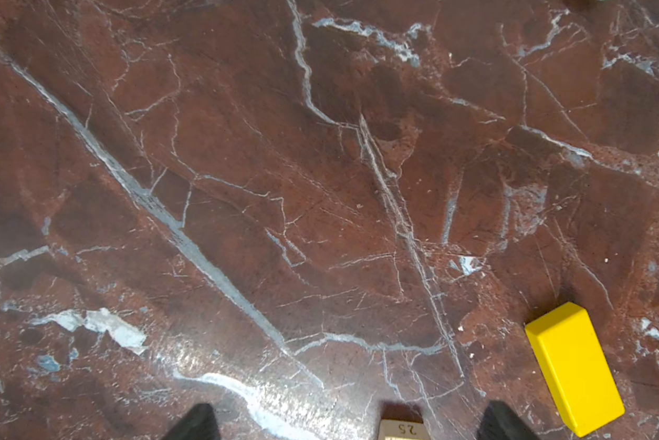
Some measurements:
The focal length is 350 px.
With respect to the gripper tips, the lateral displacement of the yellow block at column 563, row 335 is 11.0 centimeters right.
The fingertips would draw level with the yellow block at column 563, row 335 after a forward move of 7.5 centimeters.
